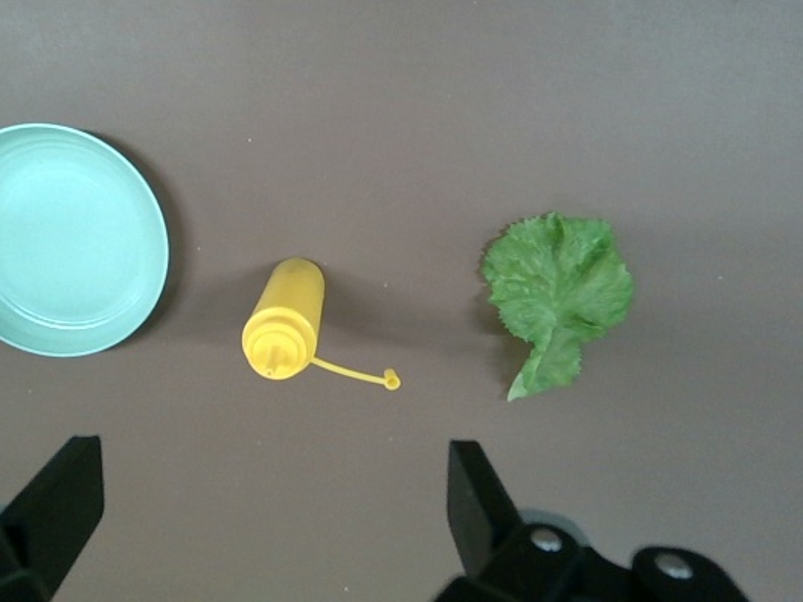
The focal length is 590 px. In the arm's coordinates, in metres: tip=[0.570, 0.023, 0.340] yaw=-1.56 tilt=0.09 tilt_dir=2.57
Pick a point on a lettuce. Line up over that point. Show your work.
Lettuce: pixel (556, 290)
Going straight down, the gripper lands at: (321, 233)
Gap right in the image: about 0.195 m
Gap up in the image: about -0.047 m
Image right, in the arm's axes = (cos(yaw), sin(yaw)) = (cos(-1.56), sin(-1.56)) = (0.011, -1.000)
Image up, in the arm's axes = (-sin(yaw), cos(yaw)) = (1.000, 0.011)
Move = gap right * image right + gap up * image up = 0.195 * (0.011, -1.000) + (-0.047) * (1.000, 0.011) = (-0.045, -0.196) m
Target = tip + move = (0.570, 0.023) + (-0.045, -0.196) = (0.525, -0.173) m
Distance to move = sqrt((-0.045)^2 + (-0.196)^2) = 0.201 m
Lined up already (within 0.02 m)? 0.201 >= 0.02, so no
